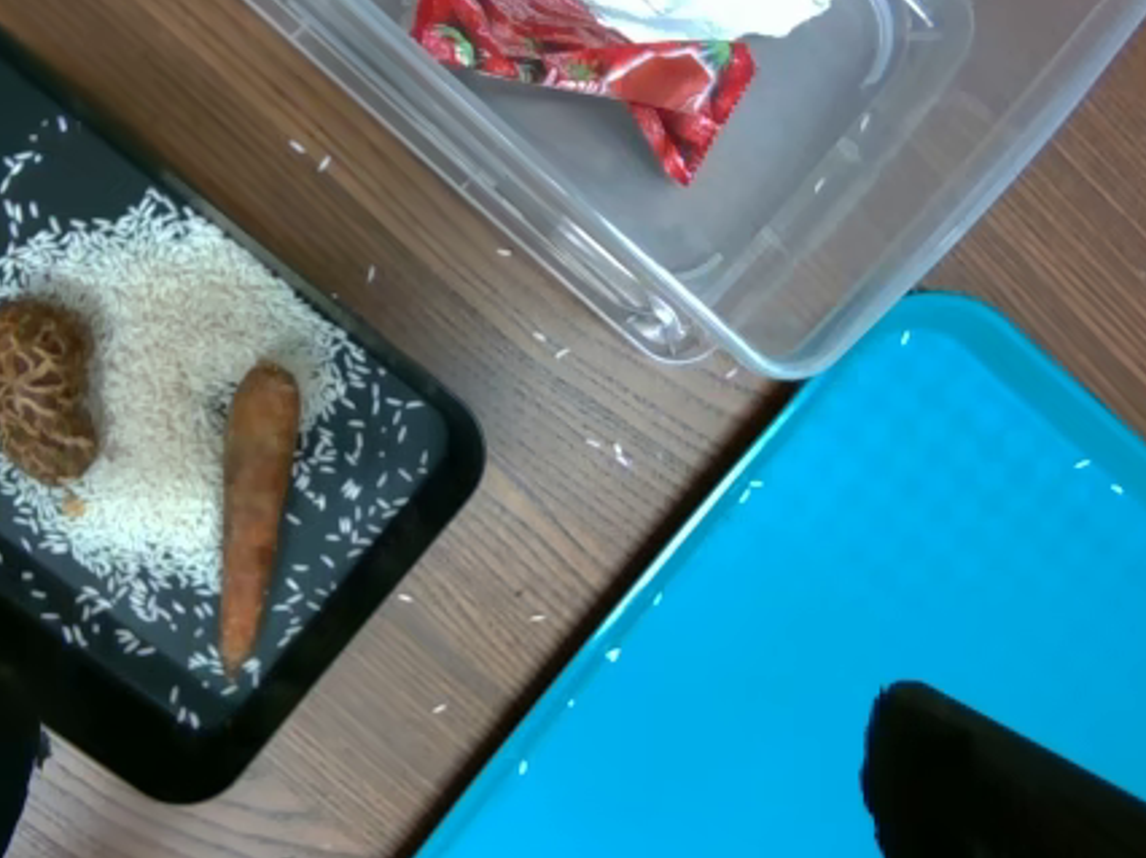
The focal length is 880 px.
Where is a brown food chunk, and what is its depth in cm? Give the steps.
Location: (33, 334)
Opposite edges: (35, 299), (45, 481)
Size in the image = sqrt((45 - 35)^2 + (481 - 299)^2) = 182 px
True size ≈ 6.7 cm
Distance = focal length * true size / size in the image = 880 * 6.7 / 182 = 32.4 cm
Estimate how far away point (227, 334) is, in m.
0.337
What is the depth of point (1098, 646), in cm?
38.8
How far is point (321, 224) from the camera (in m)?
0.339
